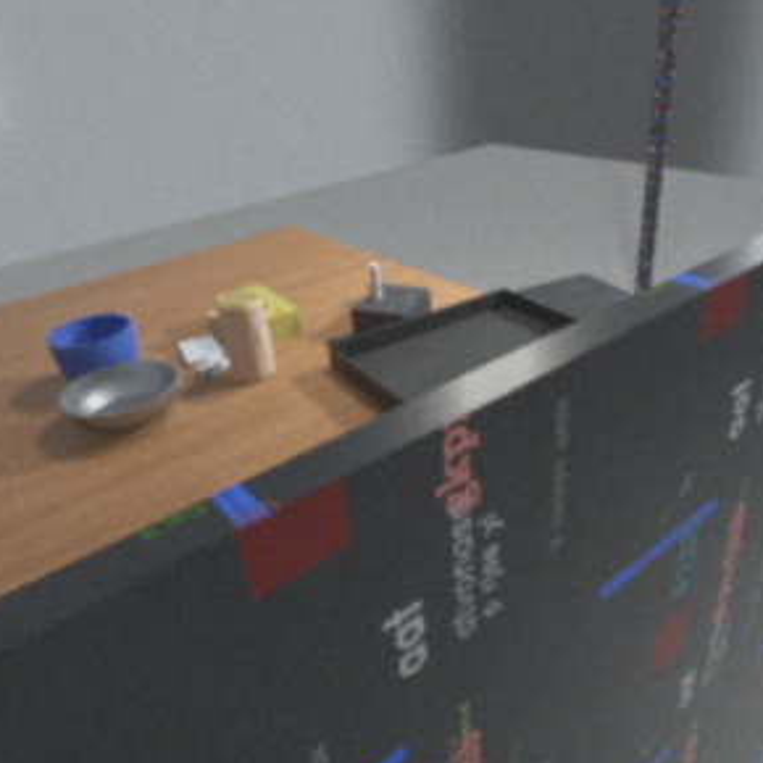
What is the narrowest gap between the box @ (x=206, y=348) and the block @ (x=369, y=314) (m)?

0.212 m

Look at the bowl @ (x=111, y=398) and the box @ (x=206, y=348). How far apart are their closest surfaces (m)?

0.068 m

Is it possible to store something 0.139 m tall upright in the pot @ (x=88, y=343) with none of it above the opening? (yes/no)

no

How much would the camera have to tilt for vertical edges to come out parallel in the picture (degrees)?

29°

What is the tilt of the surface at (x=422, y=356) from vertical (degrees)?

90°

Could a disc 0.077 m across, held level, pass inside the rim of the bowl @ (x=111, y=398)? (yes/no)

yes

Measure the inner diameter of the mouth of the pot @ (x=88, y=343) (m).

0.114 m

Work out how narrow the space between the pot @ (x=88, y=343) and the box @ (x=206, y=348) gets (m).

0.070 m

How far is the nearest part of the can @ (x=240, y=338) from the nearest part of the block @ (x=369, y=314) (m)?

0.156 m

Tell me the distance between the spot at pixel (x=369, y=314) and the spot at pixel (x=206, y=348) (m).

0.268 m

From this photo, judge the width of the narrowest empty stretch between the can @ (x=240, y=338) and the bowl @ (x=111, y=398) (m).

0.076 m

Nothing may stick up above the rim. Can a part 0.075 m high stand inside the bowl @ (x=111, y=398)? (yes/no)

no

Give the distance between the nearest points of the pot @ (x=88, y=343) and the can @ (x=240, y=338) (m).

0.144 m

